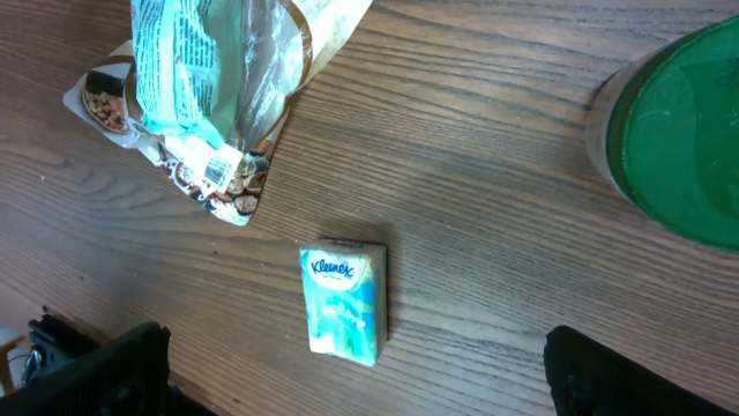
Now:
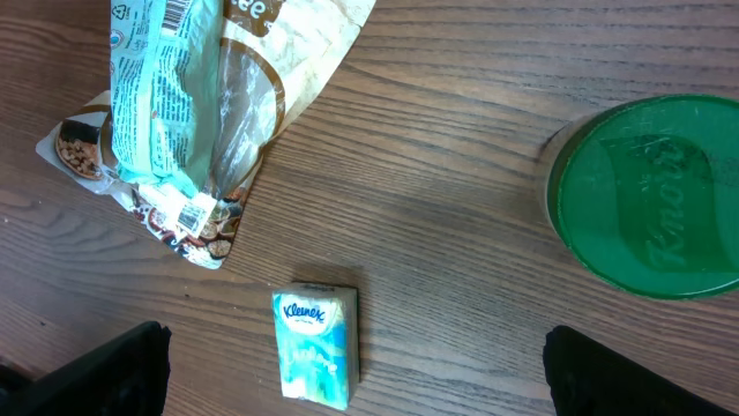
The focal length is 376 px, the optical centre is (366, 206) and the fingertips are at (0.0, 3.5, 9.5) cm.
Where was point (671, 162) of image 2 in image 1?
out of view
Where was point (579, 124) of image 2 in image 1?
[643, 60]
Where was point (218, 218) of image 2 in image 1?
[245, 173]
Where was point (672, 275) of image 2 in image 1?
out of view
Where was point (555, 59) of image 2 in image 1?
out of view
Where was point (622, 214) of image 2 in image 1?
[701, 154]
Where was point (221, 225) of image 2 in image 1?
[247, 180]
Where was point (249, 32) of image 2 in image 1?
out of view
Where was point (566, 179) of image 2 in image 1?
[635, 114]
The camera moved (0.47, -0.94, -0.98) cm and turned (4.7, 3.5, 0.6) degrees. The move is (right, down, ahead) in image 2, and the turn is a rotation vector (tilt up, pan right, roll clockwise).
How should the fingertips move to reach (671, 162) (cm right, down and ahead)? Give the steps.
Match in image 1: out of view, so can't triangulate
Depth by eye ≈ 11.5 cm
Right of the camera ≈ 9.5 cm
Down from the camera ≈ -1.3 cm
From the fingertips = (right, down, depth) − fingertips = (9.5, -1.3, 11.5) − (0.0, 3.5, 9.5) = (9.5, -4.8, 2.0) cm
Between the fingers? no
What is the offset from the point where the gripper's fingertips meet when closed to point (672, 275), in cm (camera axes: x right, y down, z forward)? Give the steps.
Match in image 1: out of view, so can't triangulate
Depth by eye ≈ 11.9 cm
Right of the camera = (x − centre x) × depth / focal length = (672 − 366) × 11.9 / 376 = 9.7 cm
Down from the camera = (y − centre y) × depth / focal length = (275 − 206) × 11.9 / 376 = 2.2 cm
From the fingertips = (right, down, depth) − fingertips = (9.7, 2.2, 11.9) − (0.0, 3.5, 9.5) = (9.7, -1.3, 2.4) cm
Between the fingers? no
